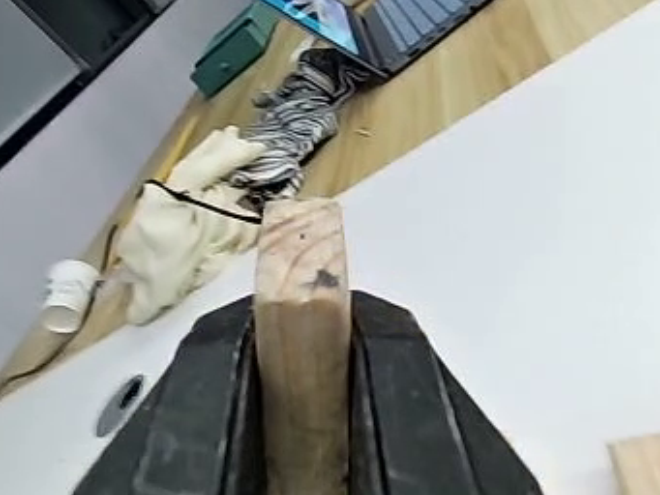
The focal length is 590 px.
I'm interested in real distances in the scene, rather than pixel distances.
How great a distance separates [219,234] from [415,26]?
0.33 meters

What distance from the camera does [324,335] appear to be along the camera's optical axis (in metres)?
0.07

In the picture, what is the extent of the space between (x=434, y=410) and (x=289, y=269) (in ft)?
0.09

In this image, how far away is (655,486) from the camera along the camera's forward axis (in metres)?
0.17

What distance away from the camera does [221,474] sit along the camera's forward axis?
5.9cm

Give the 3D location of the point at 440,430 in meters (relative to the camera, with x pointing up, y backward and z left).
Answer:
(-0.020, -0.064, -0.012)

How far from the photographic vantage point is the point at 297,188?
59.7cm

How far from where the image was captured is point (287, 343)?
76mm

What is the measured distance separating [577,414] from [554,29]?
343 millimetres

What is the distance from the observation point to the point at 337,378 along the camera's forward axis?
7.7 centimetres

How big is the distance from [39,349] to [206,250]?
431 mm

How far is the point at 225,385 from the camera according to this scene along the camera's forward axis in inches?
2.77

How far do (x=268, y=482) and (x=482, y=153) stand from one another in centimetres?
34.5

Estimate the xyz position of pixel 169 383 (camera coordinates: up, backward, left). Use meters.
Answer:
(-0.017, -0.071, 0.020)

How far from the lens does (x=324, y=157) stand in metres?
0.60

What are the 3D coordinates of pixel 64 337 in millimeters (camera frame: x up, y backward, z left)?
(-121, -766, 359)

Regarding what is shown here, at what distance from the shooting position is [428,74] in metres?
0.57

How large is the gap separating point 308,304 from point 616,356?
193mm
